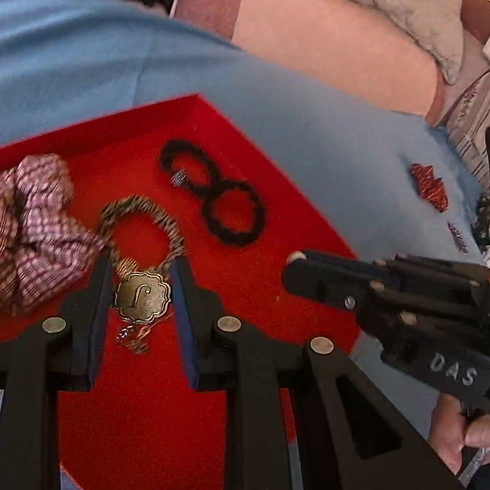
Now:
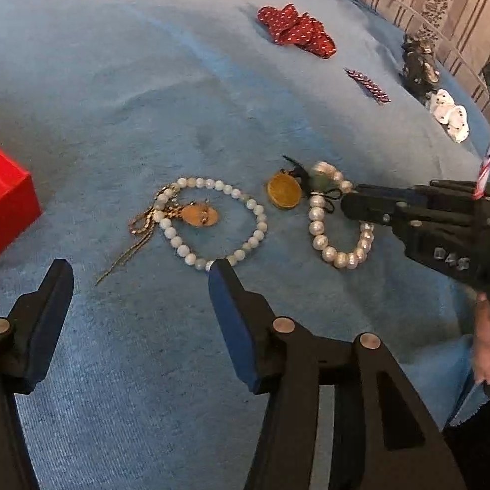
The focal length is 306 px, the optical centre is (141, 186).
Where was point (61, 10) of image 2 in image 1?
[301, 116]
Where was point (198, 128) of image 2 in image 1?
hidden
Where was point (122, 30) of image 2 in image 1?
[349, 161]
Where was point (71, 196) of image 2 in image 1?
hidden
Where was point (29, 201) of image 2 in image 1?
hidden
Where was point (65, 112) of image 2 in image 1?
[346, 231]
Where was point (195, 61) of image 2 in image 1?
[390, 206]
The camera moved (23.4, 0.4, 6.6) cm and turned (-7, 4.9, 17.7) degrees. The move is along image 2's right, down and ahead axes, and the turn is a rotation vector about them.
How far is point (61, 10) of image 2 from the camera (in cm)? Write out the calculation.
In image 1: (301, 116)
Lens distortion: too large to triangulate
Depth by eye ≈ 30.2 cm
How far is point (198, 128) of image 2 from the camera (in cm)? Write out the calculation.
In image 1: hidden, so can't triangulate
Depth by eye ≈ 20.4 cm
